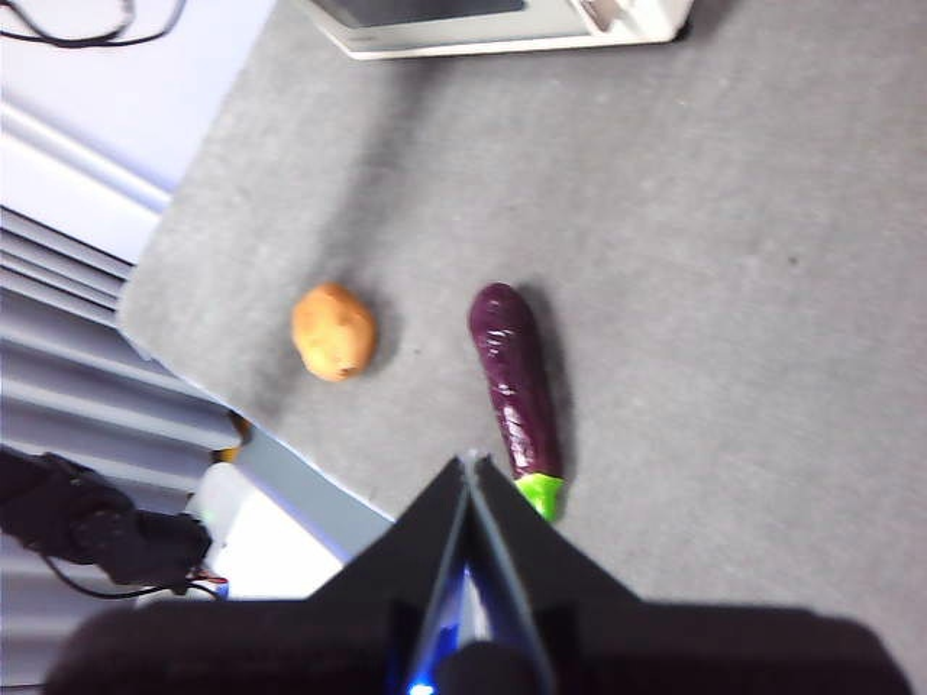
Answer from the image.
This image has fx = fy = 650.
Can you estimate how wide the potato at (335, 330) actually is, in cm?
6 cm
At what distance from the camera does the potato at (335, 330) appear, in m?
0.51 m
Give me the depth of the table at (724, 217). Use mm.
408 mm
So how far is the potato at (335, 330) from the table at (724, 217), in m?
0.29 m
